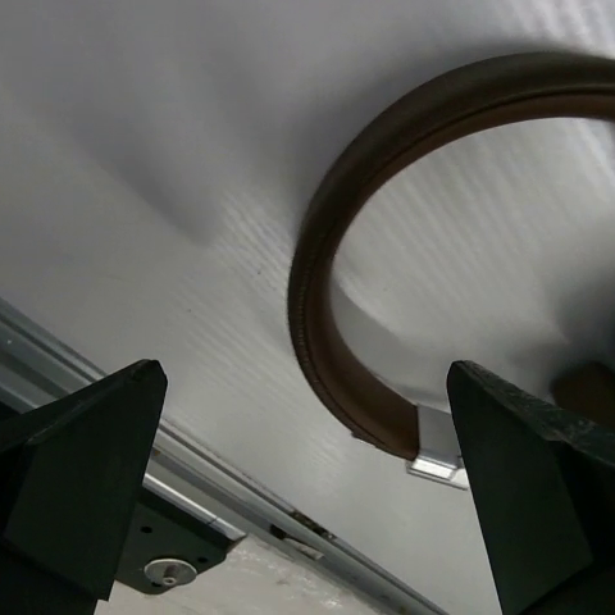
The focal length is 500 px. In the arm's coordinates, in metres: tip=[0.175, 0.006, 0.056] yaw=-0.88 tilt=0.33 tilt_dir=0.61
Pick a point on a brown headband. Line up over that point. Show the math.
Brown headband: pixel (502, 90)
Where the gripper would land: (303, 328)
Offset right in the picture ≈ 0.053 m
Offset up in the picture ≈ 0.074 m
Picture right, in the arm's axes = (cos(yaw), sin(yaw)) = (cos(-0.88), sin(-0.88)) = (0.637, -0.771)
Picture up, in the arm's axes = (-sin(yaw), cos(yaw)) = (0.771, 0.637)
Move = offset right · picture right + offset up · picture up = 0.053 · (0.637, -0.771) + 0.074 · (0.771, 0.637) = (0.091, 0.006) m
Target = tip + move = (0.175, 0.006) + (0.091, 0.006) = (0.266, 0.012) m
Length of the move = √(0.091² + 0.006²) = 0.091 m
Lined up to begin with (within 0.02 m)? 0.091 ≥ 0.02, so no
